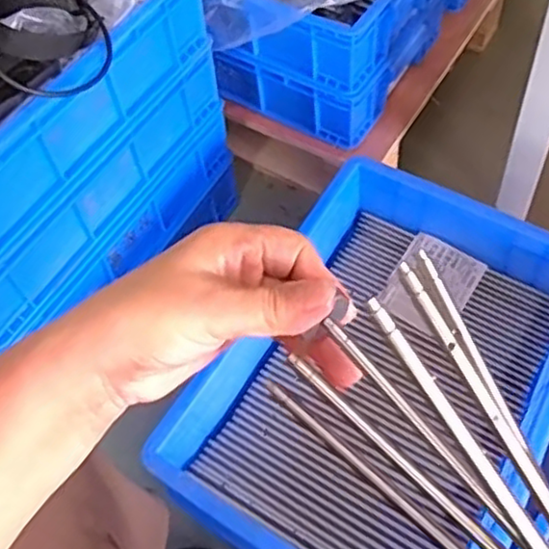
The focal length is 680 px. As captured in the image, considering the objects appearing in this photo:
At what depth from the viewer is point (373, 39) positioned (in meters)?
0.794

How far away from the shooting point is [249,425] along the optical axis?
28.51 inches

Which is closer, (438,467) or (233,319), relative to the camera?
(233,319)

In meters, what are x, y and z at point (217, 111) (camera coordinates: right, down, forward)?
(-0.072, -0.206, 0.848)

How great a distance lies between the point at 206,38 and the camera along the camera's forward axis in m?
0.754

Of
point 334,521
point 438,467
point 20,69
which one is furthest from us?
point 334,521

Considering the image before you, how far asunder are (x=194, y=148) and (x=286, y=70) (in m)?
0.156

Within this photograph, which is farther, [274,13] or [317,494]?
[274,13]

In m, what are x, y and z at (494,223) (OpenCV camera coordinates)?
(0.238, -0.055, 0.729)

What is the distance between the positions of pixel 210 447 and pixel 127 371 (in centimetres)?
41.7

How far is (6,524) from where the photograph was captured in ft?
1.119

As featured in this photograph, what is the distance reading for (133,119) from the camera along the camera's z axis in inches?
28.06

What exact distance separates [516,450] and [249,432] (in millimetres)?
468

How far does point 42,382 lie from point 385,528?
0.454 m

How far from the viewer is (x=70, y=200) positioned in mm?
695

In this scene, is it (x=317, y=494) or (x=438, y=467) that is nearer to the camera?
(x=438, y=467)

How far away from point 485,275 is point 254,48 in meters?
0.399

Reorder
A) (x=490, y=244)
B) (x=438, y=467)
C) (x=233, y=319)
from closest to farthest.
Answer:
1. (x=233, y=319)
2. (x=438, y=467)
3. (x=490, y=244)

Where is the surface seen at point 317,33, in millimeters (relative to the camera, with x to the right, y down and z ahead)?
(49, -278, 759)

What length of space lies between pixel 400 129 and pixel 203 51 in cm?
31.3

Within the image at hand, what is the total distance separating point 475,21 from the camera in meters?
1.030

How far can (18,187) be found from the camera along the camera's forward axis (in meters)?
0.624

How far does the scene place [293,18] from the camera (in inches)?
29.70
